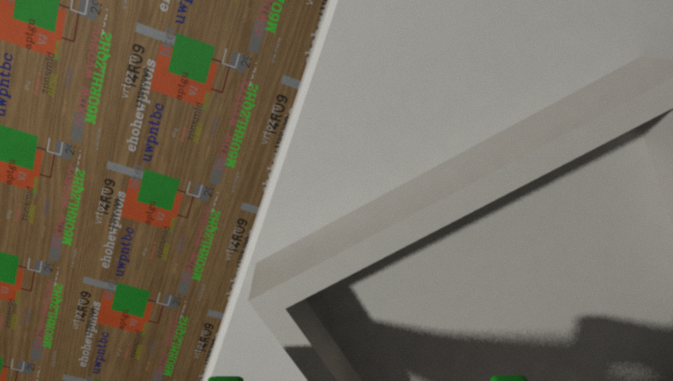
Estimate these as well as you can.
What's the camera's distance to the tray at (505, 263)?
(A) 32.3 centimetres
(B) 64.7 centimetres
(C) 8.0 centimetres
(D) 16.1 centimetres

(D)

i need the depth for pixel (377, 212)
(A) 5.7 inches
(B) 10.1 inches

(A)

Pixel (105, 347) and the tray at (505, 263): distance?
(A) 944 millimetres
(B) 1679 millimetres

(A)

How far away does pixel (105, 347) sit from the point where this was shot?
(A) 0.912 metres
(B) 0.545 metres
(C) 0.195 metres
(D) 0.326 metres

(A)

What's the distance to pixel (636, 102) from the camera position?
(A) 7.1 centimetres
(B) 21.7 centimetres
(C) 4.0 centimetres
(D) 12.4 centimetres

(D)

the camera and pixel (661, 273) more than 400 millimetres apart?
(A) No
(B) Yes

(A)

